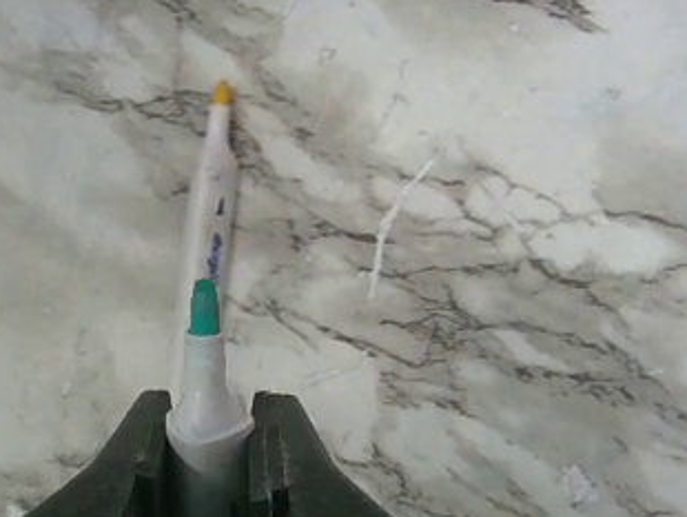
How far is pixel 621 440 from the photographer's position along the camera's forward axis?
0.750 feet

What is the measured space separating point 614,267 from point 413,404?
0.062 m

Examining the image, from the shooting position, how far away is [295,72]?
237 millimetres

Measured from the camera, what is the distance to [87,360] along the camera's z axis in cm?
24.5

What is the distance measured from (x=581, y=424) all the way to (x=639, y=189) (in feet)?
0.201

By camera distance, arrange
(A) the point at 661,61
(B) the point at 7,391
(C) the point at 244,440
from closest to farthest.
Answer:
(C) the point at 244,440 < (A) the point at 661,61 < (B) the point at 7,391

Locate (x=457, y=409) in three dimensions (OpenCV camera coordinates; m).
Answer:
(0.030, 0.040, 0.233)

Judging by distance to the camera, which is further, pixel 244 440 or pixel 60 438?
pixel 60 438

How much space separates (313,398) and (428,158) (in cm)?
7.1

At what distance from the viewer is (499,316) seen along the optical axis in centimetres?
23.2

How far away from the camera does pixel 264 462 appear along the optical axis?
0.108m

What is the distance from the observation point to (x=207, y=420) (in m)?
0.120

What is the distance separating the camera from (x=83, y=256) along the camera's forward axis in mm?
245

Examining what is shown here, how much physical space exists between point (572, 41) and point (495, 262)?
0.059m

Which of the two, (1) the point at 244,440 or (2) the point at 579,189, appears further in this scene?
(2) the point at 579,189

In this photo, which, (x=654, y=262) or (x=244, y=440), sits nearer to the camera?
(x=244, y=440)

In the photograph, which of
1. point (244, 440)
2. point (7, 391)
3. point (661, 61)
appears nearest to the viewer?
point (244, 440)

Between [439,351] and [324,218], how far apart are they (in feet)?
0.153

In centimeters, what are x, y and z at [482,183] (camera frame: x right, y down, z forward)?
(3.5, -1.9, 23.2)

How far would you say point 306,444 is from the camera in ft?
0.377

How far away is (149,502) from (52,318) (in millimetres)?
162

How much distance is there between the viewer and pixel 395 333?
0.771 feet

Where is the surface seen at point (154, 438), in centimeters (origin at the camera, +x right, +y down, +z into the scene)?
(-2.6, 2.5, 11.7)
